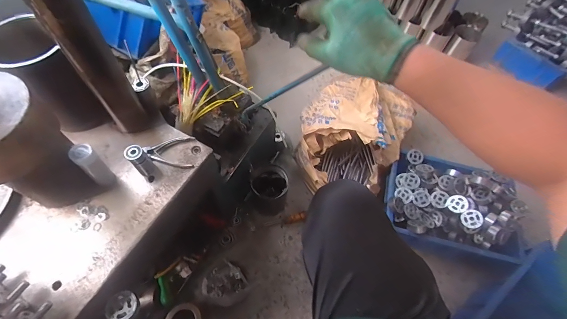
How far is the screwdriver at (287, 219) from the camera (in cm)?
96.8
